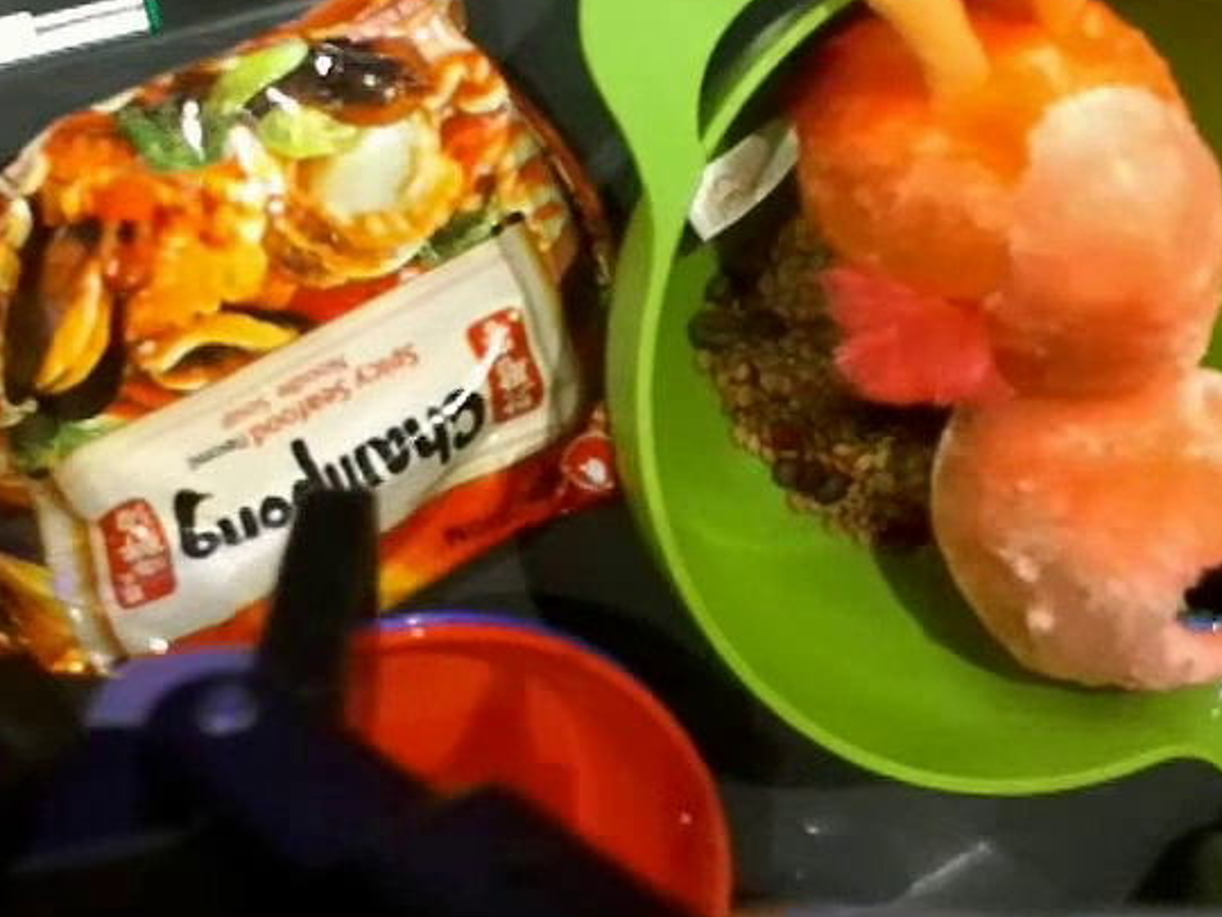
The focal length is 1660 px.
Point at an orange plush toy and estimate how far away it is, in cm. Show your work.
Location: (1012, 193)
Endpoints: (811, 220), (1192, 130)
Size in pixels = sqrt((1192 - 811)^2 + (220 - 130)^2) = 391 px
Actual size: about 7.6 cm
Depth = focal length * actual size / size in pixels = 1660 * 7.6 / 391 = 32.3 cm
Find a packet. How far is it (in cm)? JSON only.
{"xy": [259, 295], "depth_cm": 35.3}
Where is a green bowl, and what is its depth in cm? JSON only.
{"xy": [842, 628], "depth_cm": 40.2}
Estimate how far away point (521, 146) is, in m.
0.370
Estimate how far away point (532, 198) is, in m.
0.372
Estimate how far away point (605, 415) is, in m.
0.390
